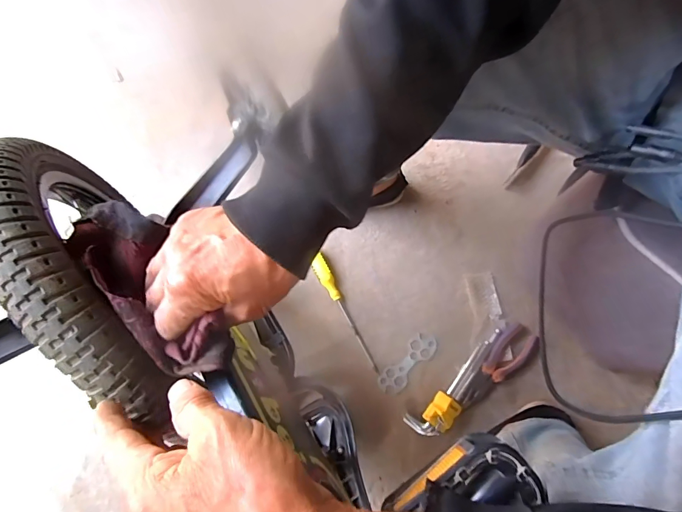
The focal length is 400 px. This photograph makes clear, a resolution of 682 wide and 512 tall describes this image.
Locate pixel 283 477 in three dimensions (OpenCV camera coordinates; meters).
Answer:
(-0.025, 0.096, 0.171)

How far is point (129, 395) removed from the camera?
0.250 meters

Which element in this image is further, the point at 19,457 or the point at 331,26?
the point at 331,26

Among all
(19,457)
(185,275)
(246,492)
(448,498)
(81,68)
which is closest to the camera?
(246,492)

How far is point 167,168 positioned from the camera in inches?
33.50

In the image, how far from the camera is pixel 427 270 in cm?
73.2

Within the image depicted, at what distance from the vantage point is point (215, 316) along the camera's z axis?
245 mm

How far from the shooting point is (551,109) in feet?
1.128

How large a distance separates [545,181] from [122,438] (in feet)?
2.638

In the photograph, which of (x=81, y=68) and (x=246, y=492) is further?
(x=81, y=68)

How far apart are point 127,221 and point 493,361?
1.981ft

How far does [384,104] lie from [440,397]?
1.765 feet

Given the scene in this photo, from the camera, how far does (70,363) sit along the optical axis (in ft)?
0.776

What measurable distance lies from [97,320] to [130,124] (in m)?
0.767

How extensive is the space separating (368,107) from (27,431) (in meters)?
0.808

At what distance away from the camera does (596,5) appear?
297 mm

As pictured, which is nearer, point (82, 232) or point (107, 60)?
point (82, 232)

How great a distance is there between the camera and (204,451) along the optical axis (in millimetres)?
176

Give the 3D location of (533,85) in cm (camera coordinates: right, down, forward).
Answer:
(15.9, -14.1, 32.8)

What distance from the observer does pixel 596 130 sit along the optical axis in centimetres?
35.0

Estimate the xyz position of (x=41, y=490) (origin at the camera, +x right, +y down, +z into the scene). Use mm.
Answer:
(-492, 385, 652)

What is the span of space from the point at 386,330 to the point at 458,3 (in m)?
0.561

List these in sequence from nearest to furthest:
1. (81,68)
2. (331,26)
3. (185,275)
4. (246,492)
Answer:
(246,492)
(185,275)
(81,68)
(331,26)
